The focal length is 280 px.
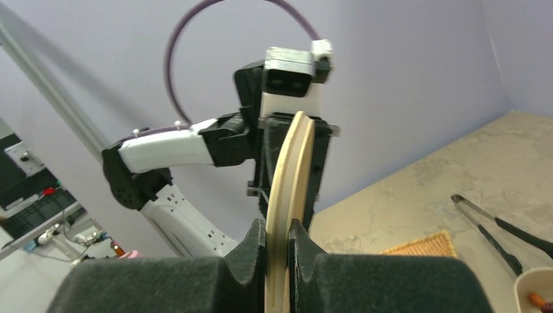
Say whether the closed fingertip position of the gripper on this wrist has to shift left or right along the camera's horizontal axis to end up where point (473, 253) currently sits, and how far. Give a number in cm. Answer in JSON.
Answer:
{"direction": "right", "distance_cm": 31.0}

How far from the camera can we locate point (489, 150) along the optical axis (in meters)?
0.619

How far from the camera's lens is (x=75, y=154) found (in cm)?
69.8

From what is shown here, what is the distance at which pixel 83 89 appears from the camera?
66.8cm

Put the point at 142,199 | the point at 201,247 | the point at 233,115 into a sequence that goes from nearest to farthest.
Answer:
the point at 233,115 → the point at 142,199 → the point at 201,247

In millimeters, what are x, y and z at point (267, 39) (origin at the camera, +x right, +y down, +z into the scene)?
(-34, -294, 685)

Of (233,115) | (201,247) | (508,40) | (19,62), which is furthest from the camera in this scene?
(508,40)

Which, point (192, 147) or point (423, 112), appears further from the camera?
point (423, 112)

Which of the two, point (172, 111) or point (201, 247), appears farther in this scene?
point (172, 111)

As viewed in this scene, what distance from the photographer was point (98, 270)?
0.034 metres

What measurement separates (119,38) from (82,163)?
1.068ft

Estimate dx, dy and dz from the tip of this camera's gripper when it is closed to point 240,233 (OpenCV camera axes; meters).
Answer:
(-0.129, 0.209, 0.761)

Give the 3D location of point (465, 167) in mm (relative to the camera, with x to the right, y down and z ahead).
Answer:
(404, 15, 617)

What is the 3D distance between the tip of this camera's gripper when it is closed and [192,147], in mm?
299

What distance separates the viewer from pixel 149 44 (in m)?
0.647

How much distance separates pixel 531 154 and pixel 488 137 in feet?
0.376

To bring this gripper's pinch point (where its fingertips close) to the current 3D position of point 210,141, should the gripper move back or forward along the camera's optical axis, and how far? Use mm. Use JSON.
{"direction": "forward", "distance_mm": 250}

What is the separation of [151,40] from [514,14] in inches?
33.18

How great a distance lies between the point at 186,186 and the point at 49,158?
1.119 feet

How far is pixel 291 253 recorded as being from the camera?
0.075 m

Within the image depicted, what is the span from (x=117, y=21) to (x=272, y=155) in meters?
0.595

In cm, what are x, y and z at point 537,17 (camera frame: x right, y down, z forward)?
(54.9, -30.7, 60.2)

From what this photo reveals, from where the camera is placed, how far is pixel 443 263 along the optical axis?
0.111 feet

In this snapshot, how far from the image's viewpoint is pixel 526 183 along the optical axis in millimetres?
503

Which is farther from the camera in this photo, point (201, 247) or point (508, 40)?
point (508, 40)

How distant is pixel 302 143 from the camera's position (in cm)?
12.5

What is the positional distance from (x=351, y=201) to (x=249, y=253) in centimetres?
68.3
